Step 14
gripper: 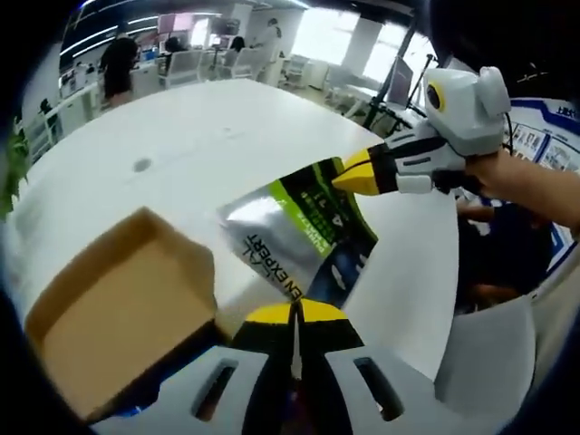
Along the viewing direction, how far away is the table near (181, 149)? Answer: 31.4 cm, roughly.
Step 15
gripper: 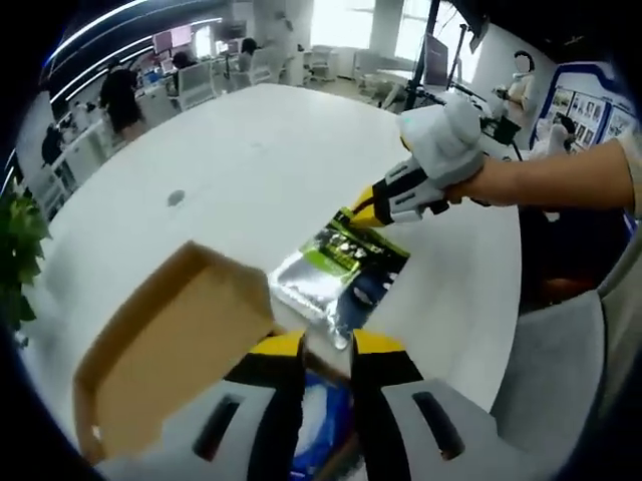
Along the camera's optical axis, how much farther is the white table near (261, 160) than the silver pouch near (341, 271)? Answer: About 13.0 cm further away.
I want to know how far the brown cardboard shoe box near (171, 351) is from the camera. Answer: 15.8 cm or so.
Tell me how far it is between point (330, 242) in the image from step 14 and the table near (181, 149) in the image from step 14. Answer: Around 33.4 cm, point to point.
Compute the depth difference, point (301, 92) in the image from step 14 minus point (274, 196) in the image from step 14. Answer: It's 345.4 cm deeper.
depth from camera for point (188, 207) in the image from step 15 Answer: Looks like 29.9 cm.
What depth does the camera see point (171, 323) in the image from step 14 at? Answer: 13.3 cm.
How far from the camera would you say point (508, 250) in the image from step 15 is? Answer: The camera is 30.1 cm from point (508, 250) in the image from step 15.
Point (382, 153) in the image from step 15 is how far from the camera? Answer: Looks like 43.3 cm.
